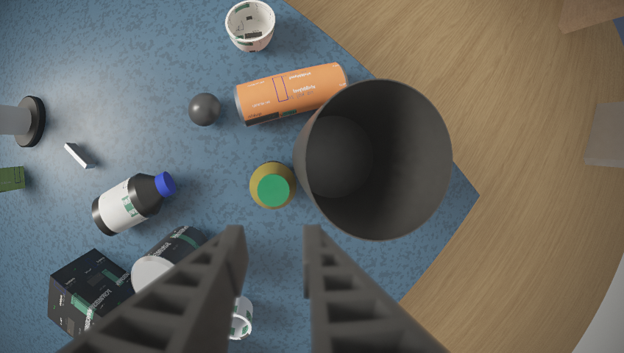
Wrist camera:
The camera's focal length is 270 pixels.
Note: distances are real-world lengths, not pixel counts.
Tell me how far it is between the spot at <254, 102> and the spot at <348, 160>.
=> 14.7 centimetres
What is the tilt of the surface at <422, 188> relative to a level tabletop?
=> 89°
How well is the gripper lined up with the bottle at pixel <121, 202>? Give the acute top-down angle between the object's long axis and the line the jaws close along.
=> 23°
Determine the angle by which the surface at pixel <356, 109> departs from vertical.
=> 2°
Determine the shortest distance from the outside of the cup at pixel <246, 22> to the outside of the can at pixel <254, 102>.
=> 4.4 centimetres
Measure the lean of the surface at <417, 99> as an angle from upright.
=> 0°
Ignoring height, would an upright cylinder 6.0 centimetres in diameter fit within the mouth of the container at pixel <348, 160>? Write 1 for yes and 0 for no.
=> 1
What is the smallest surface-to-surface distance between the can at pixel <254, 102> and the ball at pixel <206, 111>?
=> 2.1 centimetres
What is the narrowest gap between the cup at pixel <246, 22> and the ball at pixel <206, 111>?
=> 7.0 centimetres
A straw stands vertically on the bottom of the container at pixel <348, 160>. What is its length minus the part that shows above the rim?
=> 16.7 centimetres
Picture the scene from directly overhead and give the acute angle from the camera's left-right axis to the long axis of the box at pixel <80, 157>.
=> 36°
